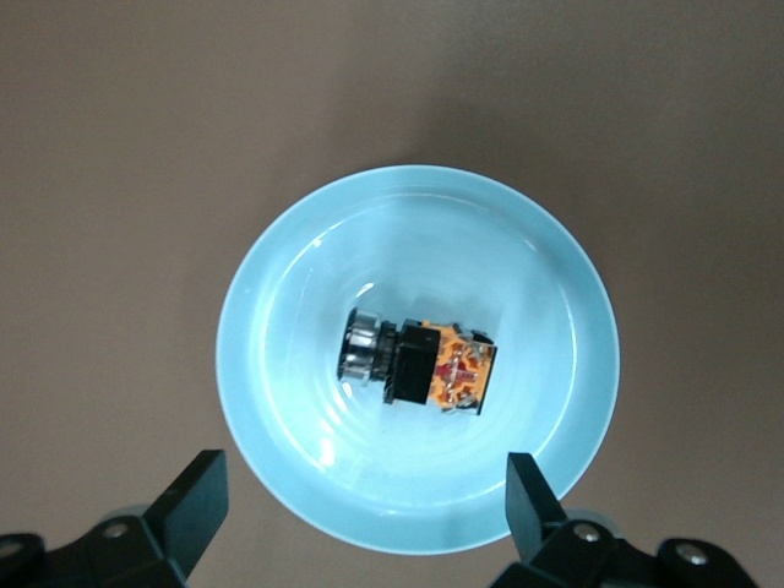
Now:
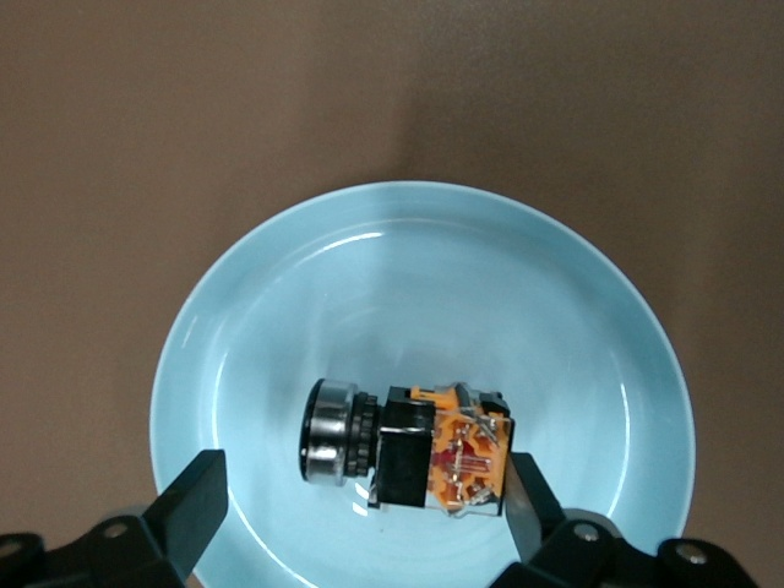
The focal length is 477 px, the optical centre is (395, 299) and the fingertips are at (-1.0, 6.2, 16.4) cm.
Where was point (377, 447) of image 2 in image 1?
[395, 360]
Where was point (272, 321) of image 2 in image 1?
[316, 267]
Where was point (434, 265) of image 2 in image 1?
[442, 231]
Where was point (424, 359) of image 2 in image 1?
[432, 303]
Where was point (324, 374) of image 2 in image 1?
[357, 306]
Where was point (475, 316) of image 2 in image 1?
[472, 273]
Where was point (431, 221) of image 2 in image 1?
[441, 196]
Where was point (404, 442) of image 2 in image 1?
[416, 356]
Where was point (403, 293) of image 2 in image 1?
[418, 250]
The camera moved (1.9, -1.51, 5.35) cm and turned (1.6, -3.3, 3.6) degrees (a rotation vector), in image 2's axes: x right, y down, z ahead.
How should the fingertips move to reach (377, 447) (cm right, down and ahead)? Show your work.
Same point in image 1: (395, 360)
Lens distortion: small
Corrected for the turn = (395, 360) rotated by (-1.6, 3.3, -3.6) degrees = (427, 373)
Shift in y = 373 - 447 = -74 px
Pixels from centre = 373 - 299 = 74 px
Depth = (focal length * move down - pixels from centre * move ahead) / shift = (477 * (-1.51) - 74 * 5.35) / (-74) = (-720.27 - 395.9) / (-74) = -1116.17 / (-74) = 15.1 cm
Right of the camera = (x - centre x) * depth / focal length = (377 - 395) * 15.1 / 477 = -0.6 cm
Down from the camera = (y - centre y) * depth / focal length = (447 - 299) * 15.1 / 477 = 4.7 cm
From the fingertips = (right, down, depth) - fingertips = (-0.6, 4.7, 15.1) - (-1.0, 6.2, 16.4) = (0.4, -1.5, -1.3) cm
Between the fingers? maybe
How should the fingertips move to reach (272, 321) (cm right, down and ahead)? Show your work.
Same point in image 1: (316, 267)
Lens distortion: small
Corrected for the turn = (316, 267) rotated by (-1.6, 3.3, -3.6) degrees = (343, 285)
Shift in x = 343 - 272 = 71 px
Pixels from centre = 343 - 395 = -52 px
Depth = (focal length * move right - pixels from centre * move ahead) / shift = (477 * 1.9 - (-52) * 5.35) / 71 = (906.3 - (-278.2)) / 71 = 1184.5 / 71 = 16.7 cm
Right of the camera = (x - centre x) * depth / focal length = (272 - 395) * 16.7 / 477 = -4.3 cm
Down from the camera = (y - centre y) * depth / focal length = (321 - 299) * 16.7 / 477 = 0.8 cm
From the fingertips = (right, down, depth) - fingertips = (-4.3, 0.8, 16.7) - (-1.0, 6.2, 16.4) = (-3.3, -5.4, 0.3) cm
Between the fingers? no
